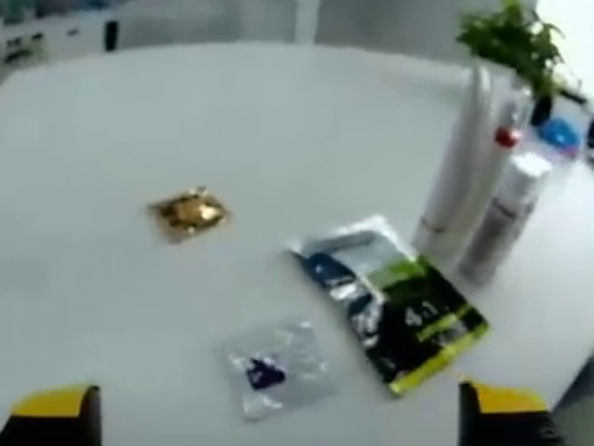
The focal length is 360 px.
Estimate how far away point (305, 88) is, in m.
0.669
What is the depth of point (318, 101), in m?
0.612
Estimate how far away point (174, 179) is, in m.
0.374
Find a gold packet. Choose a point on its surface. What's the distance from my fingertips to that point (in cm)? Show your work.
Where the fingertips would meet: at (260, 373), depth ≈ 12.4 cm
Gold packet: at (190, 212), depth ≈ 33.2 cm
Forward = object depth − fingertip depth = 33.2 − 12.4 = 20.8 cm
Right of the fingertips ≈ -7.0 cm
Down from the fingertips ≈ -7.2 cm
Distance = √(forward² + right² + down²) = √(20.8² + (-7.0)² + (-7.2)²) = 23.1 cm
